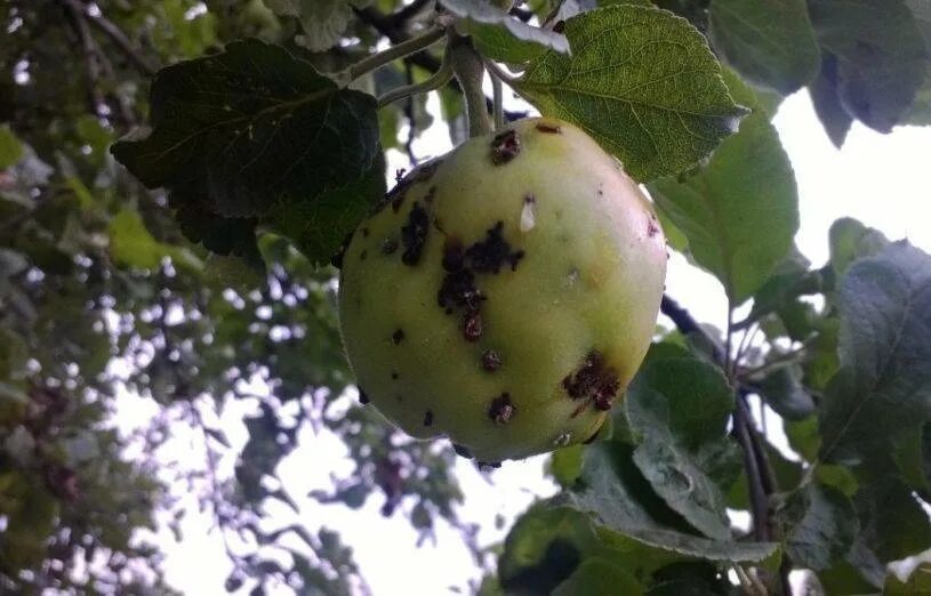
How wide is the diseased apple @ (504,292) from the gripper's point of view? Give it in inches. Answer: 2.5 inches
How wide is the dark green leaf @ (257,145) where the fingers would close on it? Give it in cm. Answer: 4.6 centimeters
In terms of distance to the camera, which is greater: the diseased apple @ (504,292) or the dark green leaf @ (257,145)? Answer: the dark green leaf
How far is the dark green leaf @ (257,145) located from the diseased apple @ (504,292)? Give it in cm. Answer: 8.1 centimeters
